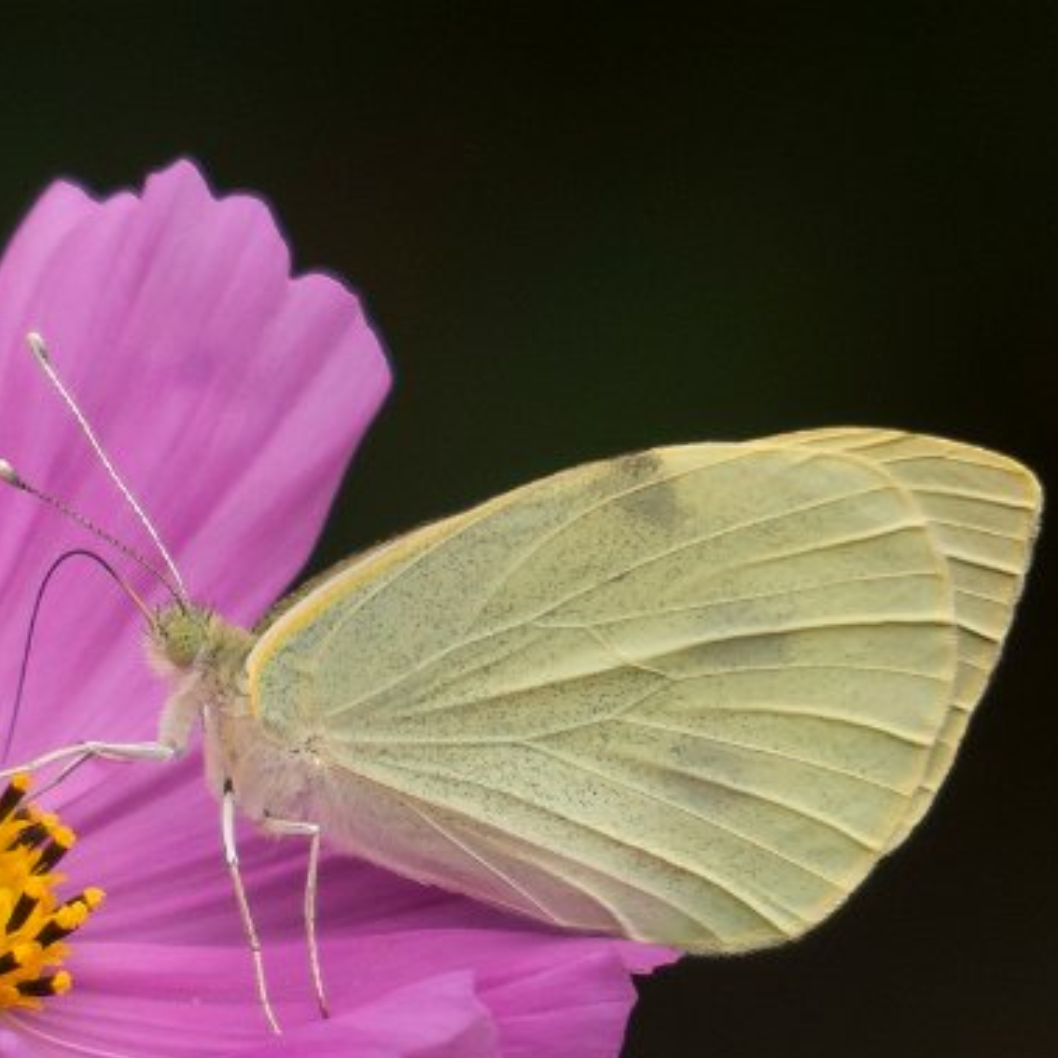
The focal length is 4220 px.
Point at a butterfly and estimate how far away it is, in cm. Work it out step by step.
Location: (622, 687)
Edge pixels: (51, 754), (1009, 611)
Size in pixels = sqrt((1009 - 51)^2 + (754 - 611)^2) = 969 px
Real size: about 3.5 cm
Depth = focal length * real size / size in pixels = 4220 * 3.5 / 969 = 15.2 cm
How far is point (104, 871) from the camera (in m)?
0.156
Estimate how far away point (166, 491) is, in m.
0.157
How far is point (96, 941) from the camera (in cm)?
15.2
